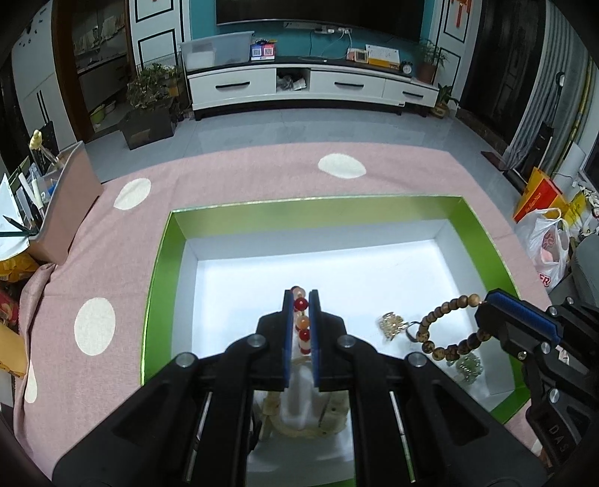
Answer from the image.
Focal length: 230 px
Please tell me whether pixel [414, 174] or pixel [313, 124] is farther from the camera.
Pixel [313, 124].
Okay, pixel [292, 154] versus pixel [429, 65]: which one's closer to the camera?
Pixel [292, 154] is closer to the camera.
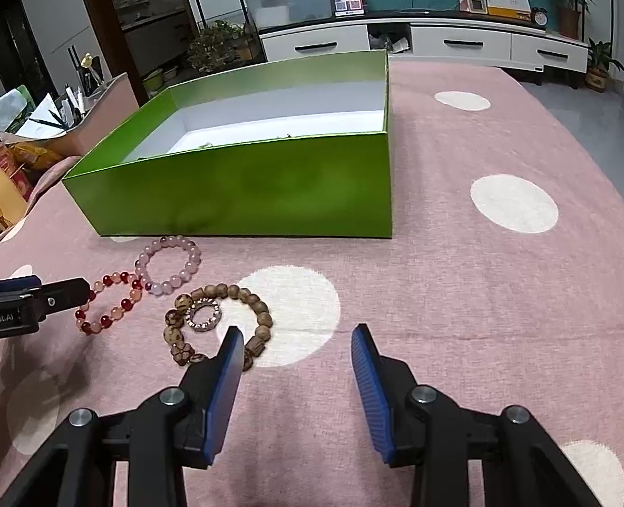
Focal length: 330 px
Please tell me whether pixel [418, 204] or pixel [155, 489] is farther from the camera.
Pixel [418, 204].
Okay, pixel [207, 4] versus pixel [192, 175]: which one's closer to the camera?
Pixel [192, 175] is closer to the camera.
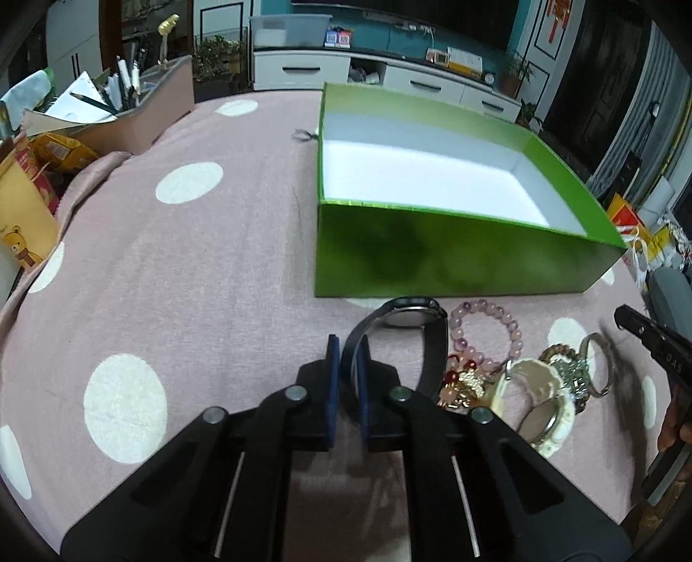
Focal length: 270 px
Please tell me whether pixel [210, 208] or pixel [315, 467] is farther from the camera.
Pixel [210, 208].
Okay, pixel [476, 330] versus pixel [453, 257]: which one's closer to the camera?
Pixel [453, 257] is closer to the camera.
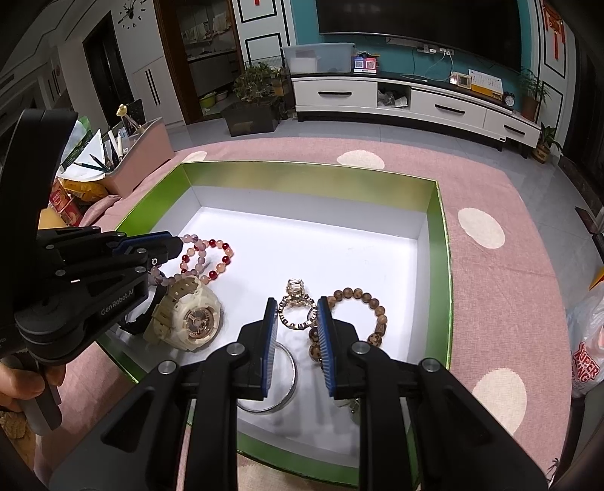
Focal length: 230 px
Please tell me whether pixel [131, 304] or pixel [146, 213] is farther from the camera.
Pixel [146, 213].
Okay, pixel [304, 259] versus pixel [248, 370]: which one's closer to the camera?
Pixel [248, 370] is closer to the camera.
